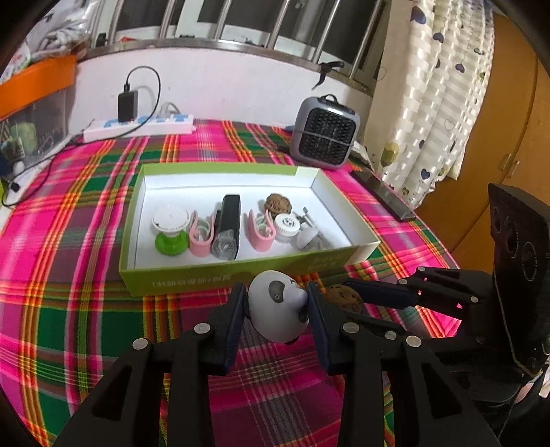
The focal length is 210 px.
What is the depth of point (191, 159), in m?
0.304
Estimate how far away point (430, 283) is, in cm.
12.5
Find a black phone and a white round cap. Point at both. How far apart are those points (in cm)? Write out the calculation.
Black phone: at (384, 194), depth ≈ 39.3 cm
White round cap: at (287, 225), depth ≈ 21.4 cm
Gap across the image ≈ 22.7 cm
Depth gap = 39.3 - 21.4 = 17.9 cm
Total distance = √(gap across the image² + depth gap²) = √(22.7² + 17.9²) = 28.9 cm
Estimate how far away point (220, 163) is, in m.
0.240
